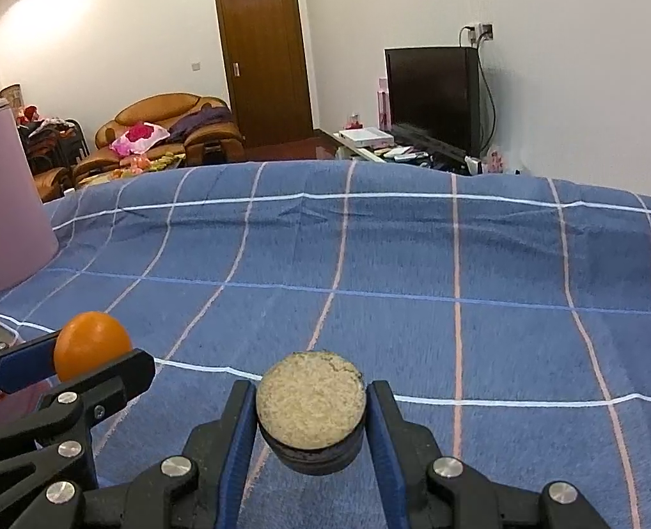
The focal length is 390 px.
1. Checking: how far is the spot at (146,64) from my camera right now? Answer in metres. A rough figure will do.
3.5 m
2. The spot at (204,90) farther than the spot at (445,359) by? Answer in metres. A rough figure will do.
3.6 m
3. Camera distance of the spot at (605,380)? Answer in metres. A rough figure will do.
0.2 m
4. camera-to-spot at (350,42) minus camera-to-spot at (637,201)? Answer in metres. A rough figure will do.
2.5 m
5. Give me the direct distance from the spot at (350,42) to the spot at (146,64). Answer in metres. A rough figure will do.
2.2 m
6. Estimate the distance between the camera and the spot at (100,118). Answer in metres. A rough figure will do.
3.6 m
